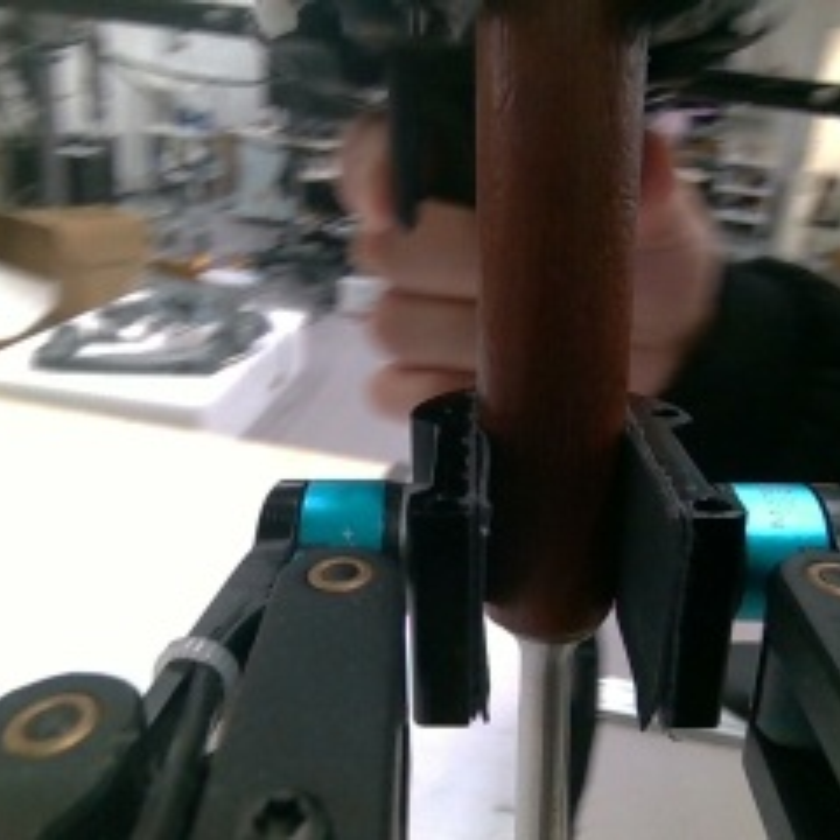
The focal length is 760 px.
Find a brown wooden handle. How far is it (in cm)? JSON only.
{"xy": [558, 61], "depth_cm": 8.2}
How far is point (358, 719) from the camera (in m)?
0.057
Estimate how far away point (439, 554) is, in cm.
8.0
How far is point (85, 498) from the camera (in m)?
0.504
